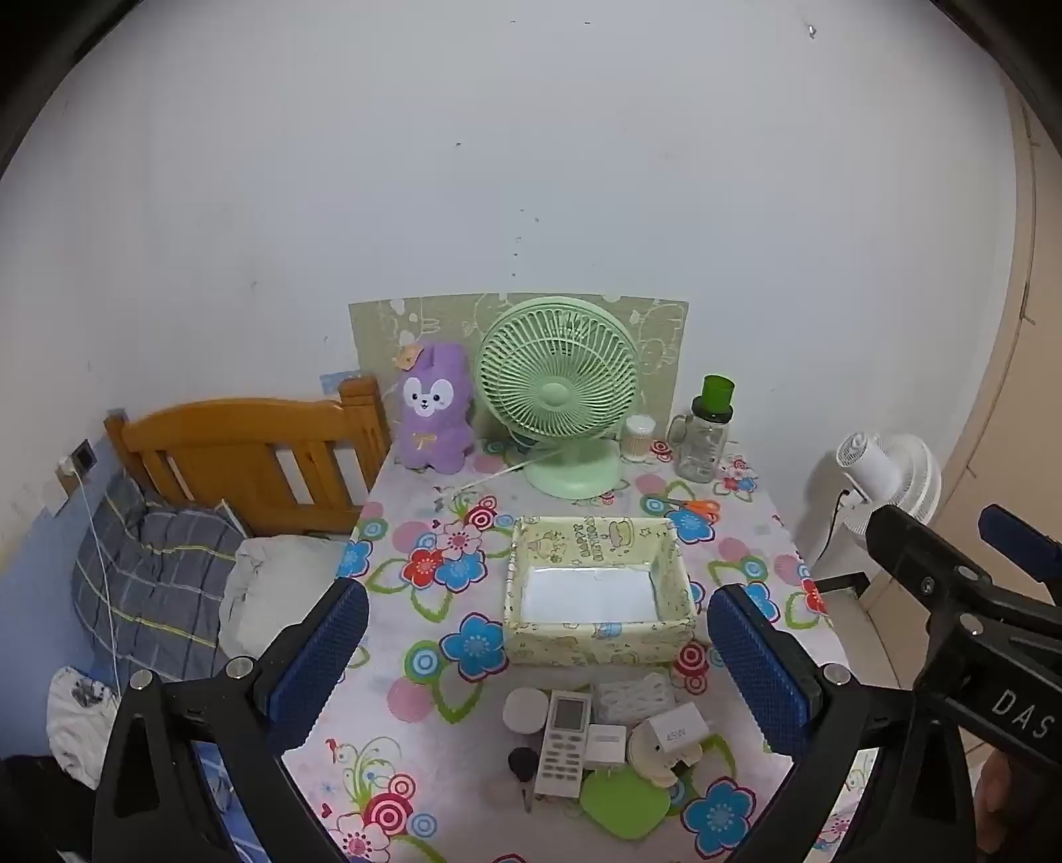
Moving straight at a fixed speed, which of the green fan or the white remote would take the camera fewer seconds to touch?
the white remote
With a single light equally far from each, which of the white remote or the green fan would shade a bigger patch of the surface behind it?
the green fan
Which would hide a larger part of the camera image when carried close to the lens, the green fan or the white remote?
the green fan
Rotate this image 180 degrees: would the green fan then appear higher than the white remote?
no
